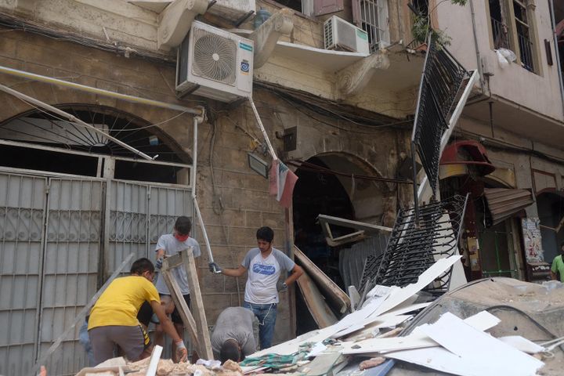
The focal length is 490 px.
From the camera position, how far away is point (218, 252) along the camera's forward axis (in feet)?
20.3

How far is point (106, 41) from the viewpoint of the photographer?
223 inches

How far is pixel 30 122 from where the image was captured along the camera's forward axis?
564 cm

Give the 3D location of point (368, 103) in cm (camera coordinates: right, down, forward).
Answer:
(147, -144, 829)

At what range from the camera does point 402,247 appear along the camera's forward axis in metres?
5.95

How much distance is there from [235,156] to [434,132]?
2.82 meters

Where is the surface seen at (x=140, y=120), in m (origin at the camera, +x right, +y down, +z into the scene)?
(-1.70, -0.81, 5.88)

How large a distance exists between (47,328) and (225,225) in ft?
7.72

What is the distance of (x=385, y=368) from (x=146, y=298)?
224 cm

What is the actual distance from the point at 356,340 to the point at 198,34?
401cm

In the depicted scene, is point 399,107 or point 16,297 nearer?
point 16,297

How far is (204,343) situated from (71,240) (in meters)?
2.08

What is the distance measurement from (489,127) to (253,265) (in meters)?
7.36

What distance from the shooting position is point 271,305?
561 cm

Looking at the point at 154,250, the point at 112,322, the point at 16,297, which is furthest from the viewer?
the point at 154,250

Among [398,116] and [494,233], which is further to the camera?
[494,233]

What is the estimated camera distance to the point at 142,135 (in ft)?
21.0

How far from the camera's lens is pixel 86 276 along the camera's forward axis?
17.1 ft

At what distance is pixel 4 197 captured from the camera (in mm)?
4812

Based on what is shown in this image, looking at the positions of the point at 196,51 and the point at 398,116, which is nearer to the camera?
the point at 196,51

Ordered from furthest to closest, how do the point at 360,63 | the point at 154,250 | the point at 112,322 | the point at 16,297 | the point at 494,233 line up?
the point at 494,233 > the point at 360,63 > the point at 154,250 > the point at 16,297 > the point at 112,322

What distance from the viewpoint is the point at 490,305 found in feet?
12.1

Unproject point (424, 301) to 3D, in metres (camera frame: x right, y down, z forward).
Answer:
(1.36, 1.08, 4.66)
